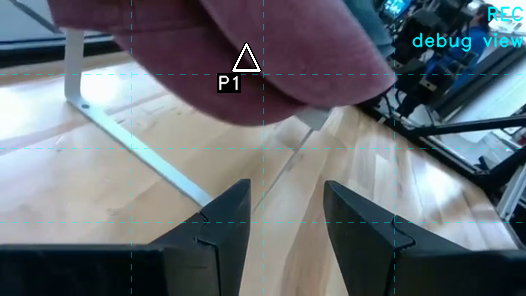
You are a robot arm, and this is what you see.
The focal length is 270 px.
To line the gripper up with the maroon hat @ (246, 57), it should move 1 inch left and 2 inches up.
